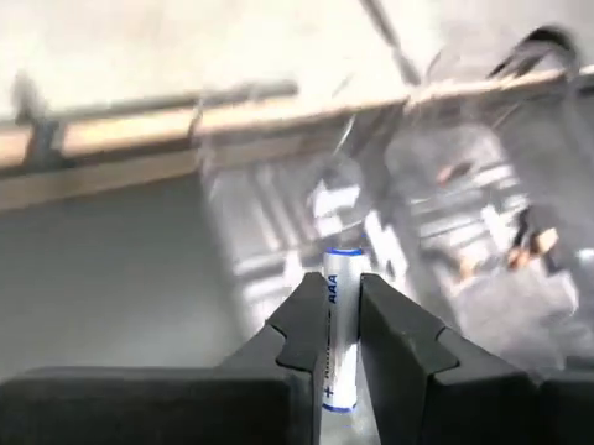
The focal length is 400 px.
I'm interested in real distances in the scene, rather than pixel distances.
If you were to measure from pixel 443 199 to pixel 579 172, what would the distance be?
8.31 inches

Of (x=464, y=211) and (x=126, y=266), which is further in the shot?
(x=464, y=211)

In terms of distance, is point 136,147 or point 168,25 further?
point 168,25

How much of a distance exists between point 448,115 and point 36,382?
47.7cm

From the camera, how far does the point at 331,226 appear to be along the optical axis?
351mm

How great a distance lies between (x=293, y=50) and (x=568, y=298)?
382 millimetres

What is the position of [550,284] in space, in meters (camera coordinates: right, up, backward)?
(0.252, -0.062, -0.389)

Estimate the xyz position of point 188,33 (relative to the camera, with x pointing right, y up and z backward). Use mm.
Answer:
(-110, 193, -412)

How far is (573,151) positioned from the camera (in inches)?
19.10

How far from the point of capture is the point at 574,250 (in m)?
0.414

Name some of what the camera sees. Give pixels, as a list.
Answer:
- white AAA battery (335,324)

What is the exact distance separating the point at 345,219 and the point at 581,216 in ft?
0.950

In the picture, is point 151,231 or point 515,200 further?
point 515,200

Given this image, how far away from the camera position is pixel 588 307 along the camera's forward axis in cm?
39.2

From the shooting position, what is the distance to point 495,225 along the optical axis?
40.1 centimetres

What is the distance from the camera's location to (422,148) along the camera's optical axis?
41.9 centimetres

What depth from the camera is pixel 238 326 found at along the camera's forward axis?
30.1cm

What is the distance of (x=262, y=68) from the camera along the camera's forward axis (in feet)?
1.359
